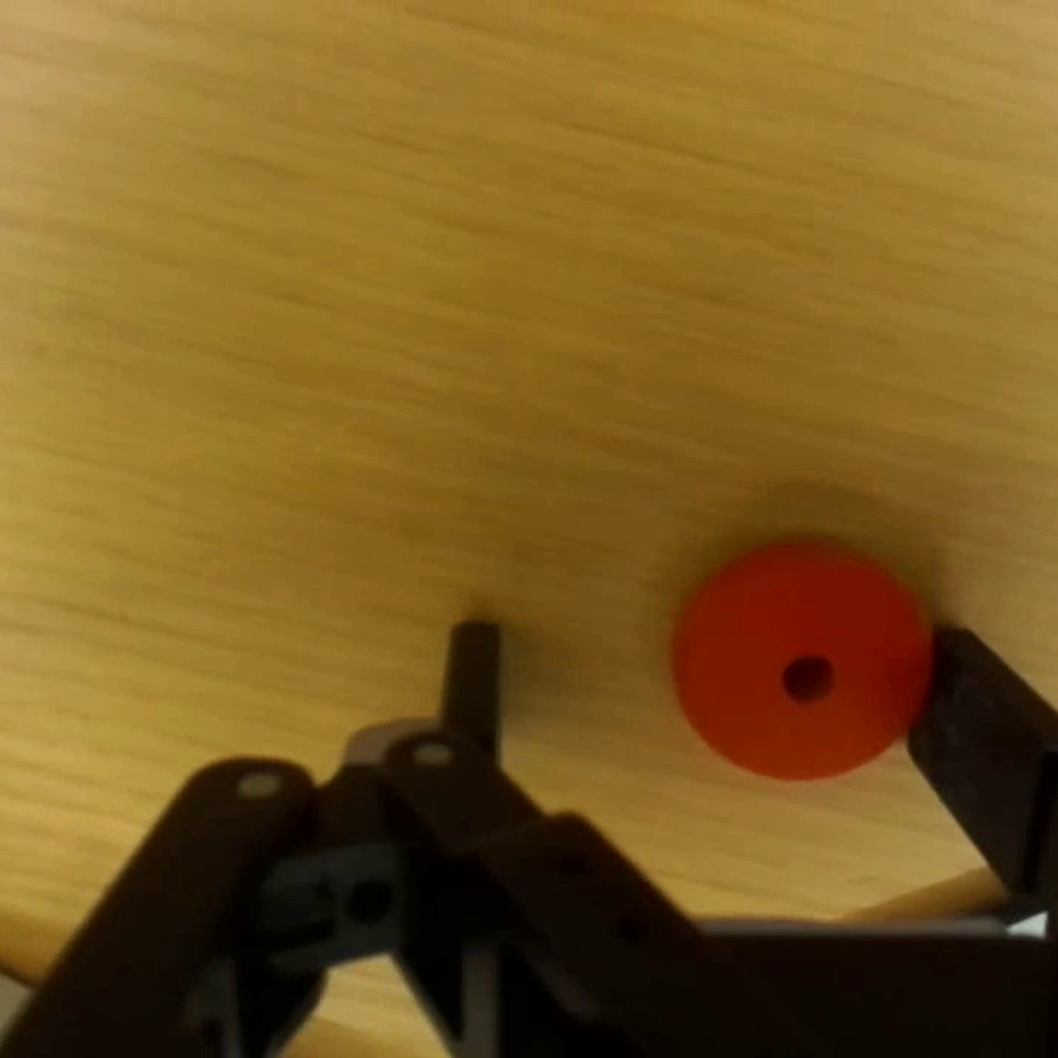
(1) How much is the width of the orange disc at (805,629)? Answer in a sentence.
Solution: It's about 37 mm across.
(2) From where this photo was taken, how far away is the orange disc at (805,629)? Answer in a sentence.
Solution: That's 154 mm.
